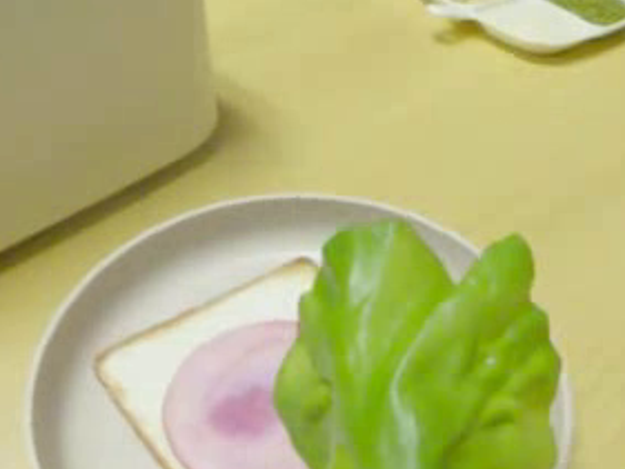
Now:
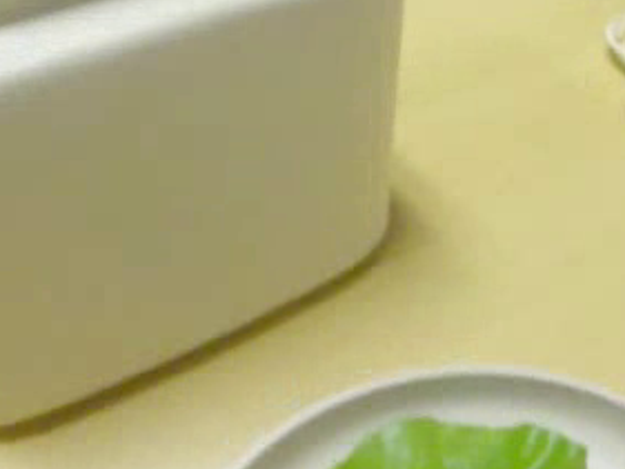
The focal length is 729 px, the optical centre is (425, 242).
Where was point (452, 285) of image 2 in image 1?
[278, 166]
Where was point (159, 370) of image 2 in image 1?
[41, 247]
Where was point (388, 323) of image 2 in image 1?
[222, 196]
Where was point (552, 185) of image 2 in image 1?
[362, 92]
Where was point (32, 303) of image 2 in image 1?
out of view
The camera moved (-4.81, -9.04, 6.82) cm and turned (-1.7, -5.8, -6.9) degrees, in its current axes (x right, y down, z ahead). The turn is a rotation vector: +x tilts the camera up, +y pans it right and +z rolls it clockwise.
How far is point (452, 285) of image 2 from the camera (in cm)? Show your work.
Same point in image 1: (278, 166)
Lens distortion: too large to triangulate
Depth by eye ≈ 33.4 cm
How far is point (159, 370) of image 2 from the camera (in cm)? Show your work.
Same point in image 1: (41, 247)
Lens distortion: too large to triangulate
Depth by eye ≈ 28.7 cm
